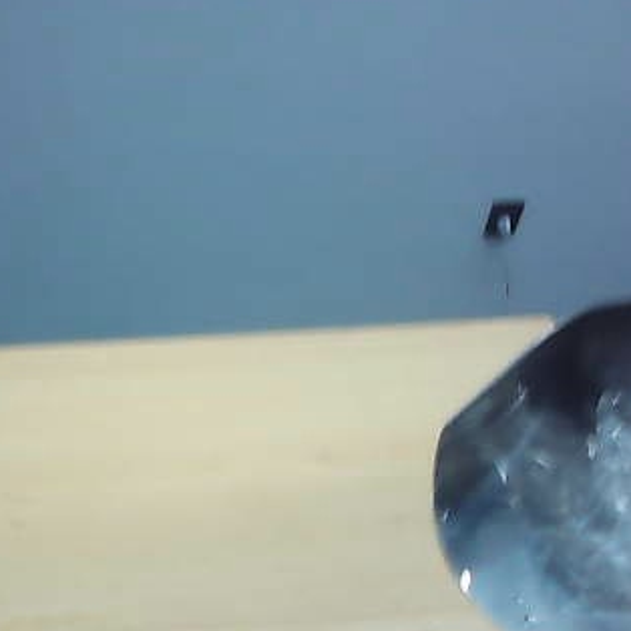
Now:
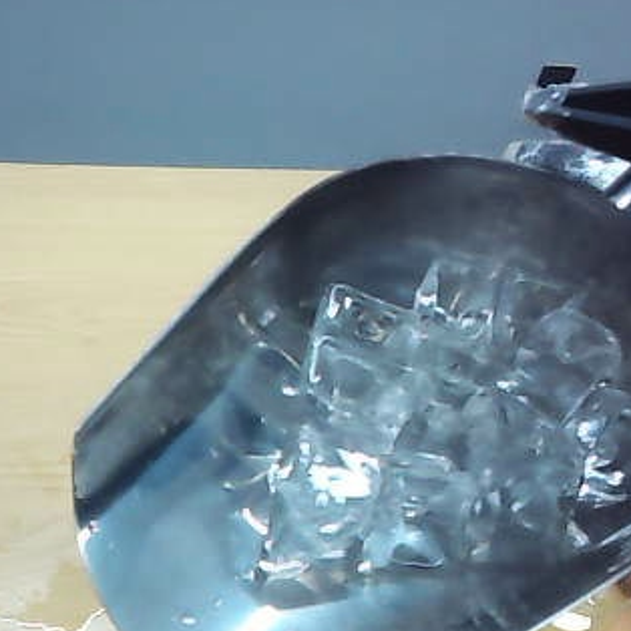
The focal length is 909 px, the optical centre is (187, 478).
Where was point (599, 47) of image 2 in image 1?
[542, 187]
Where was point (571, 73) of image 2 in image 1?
[520, 208]
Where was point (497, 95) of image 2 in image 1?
[449, 237]
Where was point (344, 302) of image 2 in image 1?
moved
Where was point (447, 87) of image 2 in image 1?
[400, 233]
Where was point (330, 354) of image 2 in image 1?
moved
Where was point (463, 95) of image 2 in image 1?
[417, 239]
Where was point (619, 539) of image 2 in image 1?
moved
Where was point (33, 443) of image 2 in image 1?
out of view
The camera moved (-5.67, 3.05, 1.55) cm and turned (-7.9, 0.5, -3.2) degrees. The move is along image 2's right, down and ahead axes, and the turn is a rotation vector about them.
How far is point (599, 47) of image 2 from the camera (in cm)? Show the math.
Match in image 1: (542, 187)
Lens distortion: small
Without the rotation = (542, 187) rotated by (7.9, -0.5, 3.2) degrees = (572, 65)
Parallax in x = 572 - 599 = -27 px
Pixels from centre = 572 - 187 = 385 px
Depth = (focal length × move right - pixels from centre × move ahead) / parallax = (909 × (-5.67) - 385 × 1.55) / (-27) = (-5154.03 - 596.75) / (-27) = -5750.78 / (-27) = 213.0 cm
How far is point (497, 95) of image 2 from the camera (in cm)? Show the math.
Match in image 1: (449, 237)
Lens distortion: small
Without the rotation = (449, 237) rotated by (7.9, -0.5, 3.2) degrees = (470, 114)
Parallax in x = 470 - 497 = -27 px
Pixels from centre = 470 - 187 = 283 px
Depth = (focal length × move right - pixels from centre × move ahead) / parallax = (909 × (-5.67) - 283 × 1.55) / (-27) = (-5154.03 - 438.65) / (-27) = -5592.68 / (-27) = 207.1 cm
